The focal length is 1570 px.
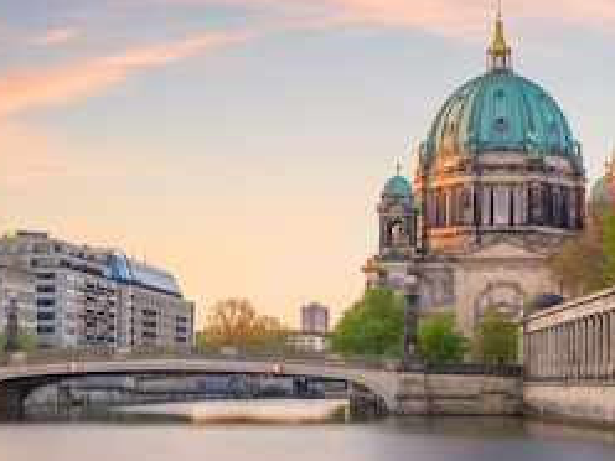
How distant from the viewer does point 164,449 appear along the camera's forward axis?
6072 cm

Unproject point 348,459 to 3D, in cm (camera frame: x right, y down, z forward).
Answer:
(137, 767, 5245)

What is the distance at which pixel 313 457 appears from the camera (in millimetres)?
54596

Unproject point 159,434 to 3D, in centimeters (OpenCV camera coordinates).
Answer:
(-706, 982, 7573)

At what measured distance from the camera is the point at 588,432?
231 ft

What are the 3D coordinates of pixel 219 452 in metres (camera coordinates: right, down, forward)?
(-3.28, 8.28, 58.74)

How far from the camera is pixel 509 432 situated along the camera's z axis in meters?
74.3

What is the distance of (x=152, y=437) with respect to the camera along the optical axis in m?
72.7

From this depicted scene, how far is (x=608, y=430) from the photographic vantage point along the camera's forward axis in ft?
240

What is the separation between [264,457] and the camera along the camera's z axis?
54964 millimetres

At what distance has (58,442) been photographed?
66.2 meters

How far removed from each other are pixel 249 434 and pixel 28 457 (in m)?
22.8

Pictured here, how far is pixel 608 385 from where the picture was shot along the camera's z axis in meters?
77.4
